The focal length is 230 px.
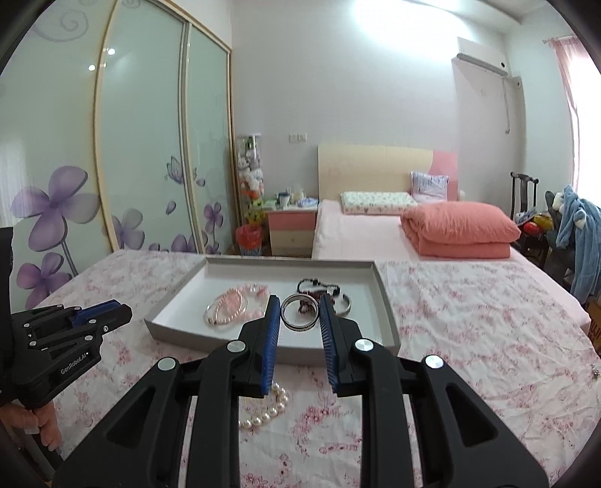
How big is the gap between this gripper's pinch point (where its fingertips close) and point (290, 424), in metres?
0.14

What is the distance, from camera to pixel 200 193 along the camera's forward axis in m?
1.71

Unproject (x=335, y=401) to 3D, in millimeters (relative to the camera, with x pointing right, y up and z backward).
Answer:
(35, -157, -190)

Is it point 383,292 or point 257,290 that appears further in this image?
point 257,290

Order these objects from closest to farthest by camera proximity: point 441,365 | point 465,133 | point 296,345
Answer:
point 441,365, point 296,345, point 465,133

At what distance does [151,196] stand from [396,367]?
1.49m

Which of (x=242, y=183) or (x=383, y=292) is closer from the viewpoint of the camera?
(x=383, y=292)

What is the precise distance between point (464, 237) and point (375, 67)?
1916 mm

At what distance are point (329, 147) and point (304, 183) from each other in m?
0.46

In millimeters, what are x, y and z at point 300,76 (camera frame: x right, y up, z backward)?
(1, 1687, -1895)

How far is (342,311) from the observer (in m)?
0.32

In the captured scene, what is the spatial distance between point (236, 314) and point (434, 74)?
278.9 centimetres

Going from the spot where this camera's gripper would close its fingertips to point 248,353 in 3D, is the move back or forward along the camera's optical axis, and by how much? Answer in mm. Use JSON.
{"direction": "back", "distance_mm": 56}

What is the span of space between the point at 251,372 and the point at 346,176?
2253 mm

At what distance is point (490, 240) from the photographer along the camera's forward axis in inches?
38.28

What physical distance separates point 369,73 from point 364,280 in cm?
233.8

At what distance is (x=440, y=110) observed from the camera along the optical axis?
1.81m

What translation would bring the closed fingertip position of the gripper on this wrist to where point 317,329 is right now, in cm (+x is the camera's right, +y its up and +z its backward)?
(2.2, -7.8, -16.5)

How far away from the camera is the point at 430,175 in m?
2.00

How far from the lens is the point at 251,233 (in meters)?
2.11

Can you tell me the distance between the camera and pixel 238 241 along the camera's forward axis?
2126 millimetres

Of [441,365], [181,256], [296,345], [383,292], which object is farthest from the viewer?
[181,256]

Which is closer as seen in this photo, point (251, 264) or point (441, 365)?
point (441, 365)

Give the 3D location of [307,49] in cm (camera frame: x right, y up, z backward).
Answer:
(7.8, 199.7, -176.3)

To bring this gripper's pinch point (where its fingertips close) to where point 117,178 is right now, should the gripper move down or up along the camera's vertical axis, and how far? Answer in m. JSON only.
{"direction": "up", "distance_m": 0.370}

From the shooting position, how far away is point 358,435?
15.0 centimetres

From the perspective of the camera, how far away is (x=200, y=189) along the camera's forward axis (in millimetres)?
1697
